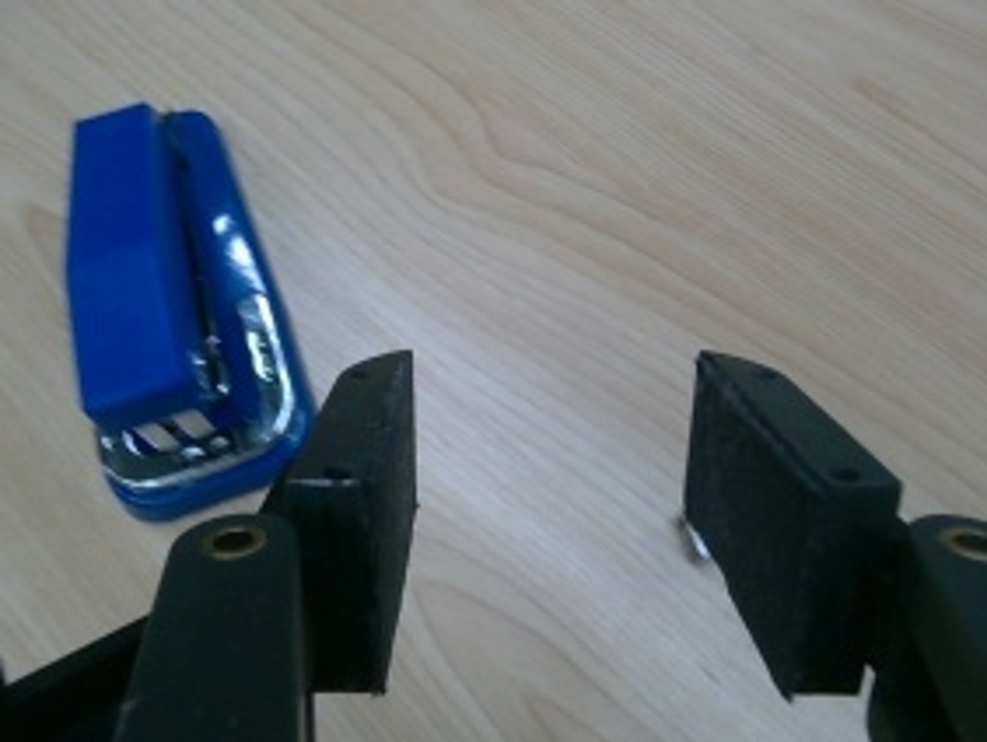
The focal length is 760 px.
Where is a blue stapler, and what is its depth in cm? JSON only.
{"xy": [197, 407], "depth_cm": 18.7}
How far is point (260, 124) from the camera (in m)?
0.265
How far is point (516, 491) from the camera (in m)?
0.203
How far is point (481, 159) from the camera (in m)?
0.254
